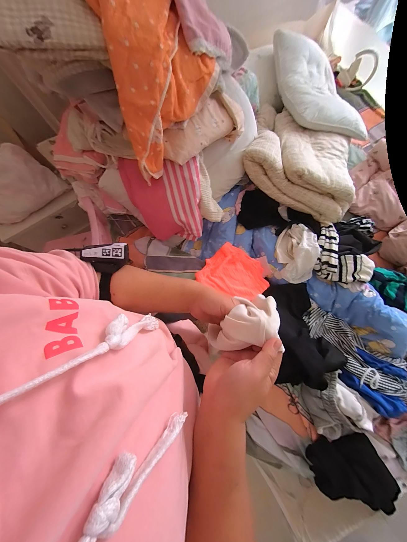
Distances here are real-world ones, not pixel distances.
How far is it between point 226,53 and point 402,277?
102.4 cm

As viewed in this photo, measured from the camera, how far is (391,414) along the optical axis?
60.6cm

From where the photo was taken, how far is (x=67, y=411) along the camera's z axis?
0.137 m

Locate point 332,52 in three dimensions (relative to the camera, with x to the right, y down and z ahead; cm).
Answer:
(74.6, -126.4, 107.1)

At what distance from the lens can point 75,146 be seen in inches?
27.59

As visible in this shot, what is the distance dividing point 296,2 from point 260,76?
454mm

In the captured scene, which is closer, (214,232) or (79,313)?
(79,313)

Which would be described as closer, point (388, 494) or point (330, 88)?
point (388, 494)

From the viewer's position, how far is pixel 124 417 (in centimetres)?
14.4

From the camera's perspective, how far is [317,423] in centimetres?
62.3

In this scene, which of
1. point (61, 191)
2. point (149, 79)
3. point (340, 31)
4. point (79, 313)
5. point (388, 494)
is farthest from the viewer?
point (340, 31)

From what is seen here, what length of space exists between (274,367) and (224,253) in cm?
59.4

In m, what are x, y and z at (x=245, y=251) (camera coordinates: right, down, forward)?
(0.189, -0.086, 0.824)

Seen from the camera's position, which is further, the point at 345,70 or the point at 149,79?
the point at 345,70

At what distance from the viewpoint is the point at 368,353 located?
26.23 inches

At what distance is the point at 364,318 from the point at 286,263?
1.136 feet

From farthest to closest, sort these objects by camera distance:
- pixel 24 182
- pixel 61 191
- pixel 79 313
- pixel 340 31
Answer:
pixel 340 31, pixel 61 191, pixel 24 182, pixel 79 313

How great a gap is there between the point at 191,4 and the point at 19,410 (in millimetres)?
792

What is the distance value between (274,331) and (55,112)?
125.0cm

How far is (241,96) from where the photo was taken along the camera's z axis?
70.0 cm

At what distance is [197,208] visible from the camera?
712mm

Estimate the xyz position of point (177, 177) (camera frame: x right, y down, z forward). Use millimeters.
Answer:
(-92, -335, 661)

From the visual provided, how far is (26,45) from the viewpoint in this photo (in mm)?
384
